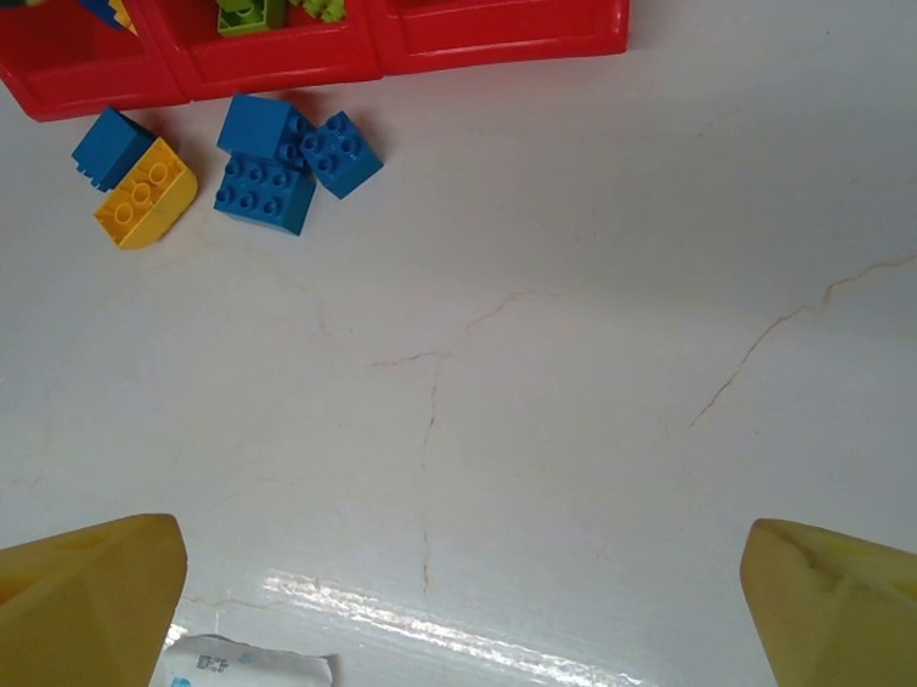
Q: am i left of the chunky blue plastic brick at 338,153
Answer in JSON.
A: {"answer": false}
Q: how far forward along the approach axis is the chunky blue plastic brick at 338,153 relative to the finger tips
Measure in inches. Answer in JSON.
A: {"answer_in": 9.6}
